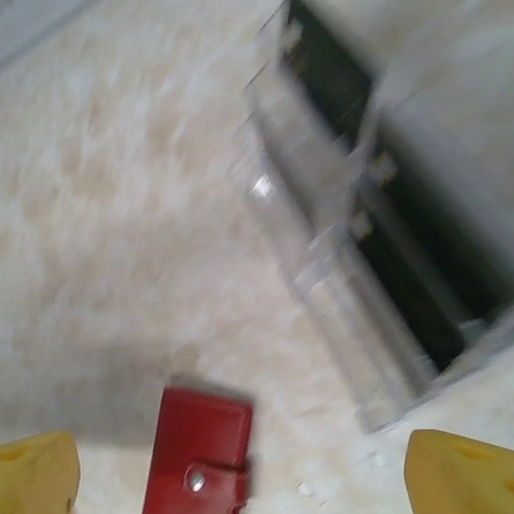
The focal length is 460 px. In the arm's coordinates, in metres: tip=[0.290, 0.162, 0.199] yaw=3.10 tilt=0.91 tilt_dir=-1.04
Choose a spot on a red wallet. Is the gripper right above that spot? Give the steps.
Red wallet: at (198, 473)
Spot straight below the gripper: (438, 423)
Error right in the image ~ -0.147 m
Error up in the image ~ -0.033 m
Image right, in the arm's axes = (cos(yaw), sin(yaw)) = (cos(3.10), sin(3.10)) = (-0.999, 0.042)
Image up, in the arm's axes = (-sin(yaw), cos(yaw)) = (-0.042, -0.999)
Move = error right * image right + error up * image up = -0.147 * (-0.999, 0.042) + (-0.033) * (-0.042, -0.999) = (0.148, 0.027) m
Goal = tip + move = (0.290, 0.162) + (0.148, 0.027) = (0.438, 0.189) m
Distance to move = sqrt(0.148**2 + 0.027**2) = 0.150 m
Lined up (within 0.02 m)? 0.150 >= 0.02, so no
